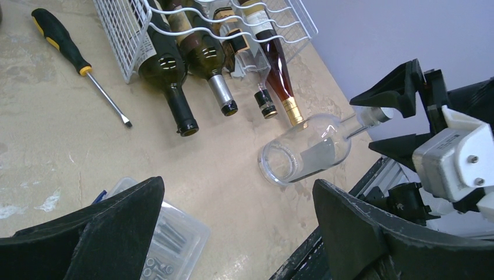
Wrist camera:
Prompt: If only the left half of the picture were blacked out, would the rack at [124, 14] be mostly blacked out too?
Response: Yes.

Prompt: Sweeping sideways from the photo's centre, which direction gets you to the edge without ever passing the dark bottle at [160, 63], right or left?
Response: Right.

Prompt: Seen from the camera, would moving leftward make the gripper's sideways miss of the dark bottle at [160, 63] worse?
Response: No.

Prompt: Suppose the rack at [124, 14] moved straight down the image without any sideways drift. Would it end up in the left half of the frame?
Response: Yes.

